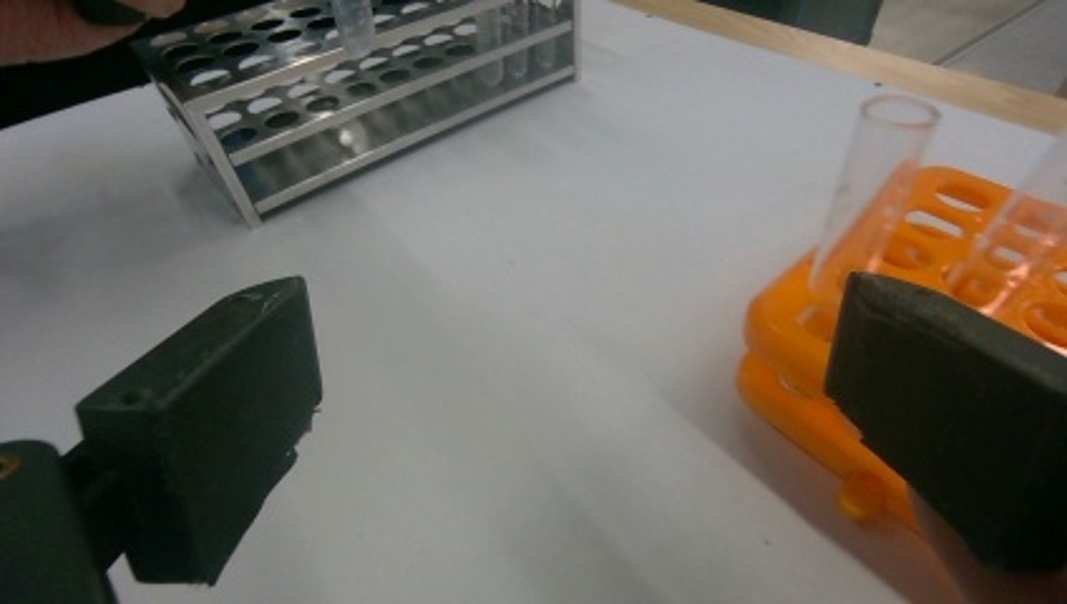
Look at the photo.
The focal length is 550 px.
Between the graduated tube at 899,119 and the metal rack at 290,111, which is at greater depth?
the metal rack
